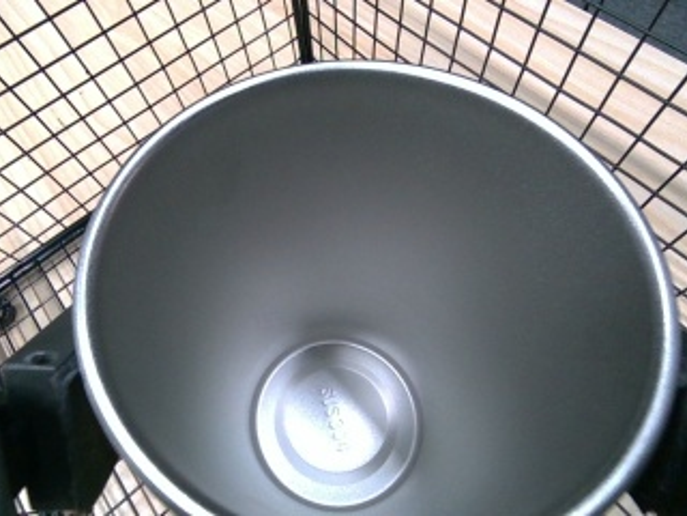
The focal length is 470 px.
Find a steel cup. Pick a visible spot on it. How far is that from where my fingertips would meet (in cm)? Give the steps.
Where the fingertips would meet: at (336, 285), depth ≈ 11.2 cm
Steel cup: at (361, 291), depth ≈ 12.0 cm
Forward = object depth − fingertip depth = 12.0 − 11.2 = 0.8 cm
Right of the fingertips ≈ 0.7 cm
Down from the fingertips ≈ 0.2 cm
Distance = √(forward² + right² + down²) = √(0.8² + 0.7² + 0.2²) = 1.1 cm
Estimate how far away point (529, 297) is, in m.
0.087
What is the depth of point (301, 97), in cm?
8.4
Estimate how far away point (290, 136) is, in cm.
9.0
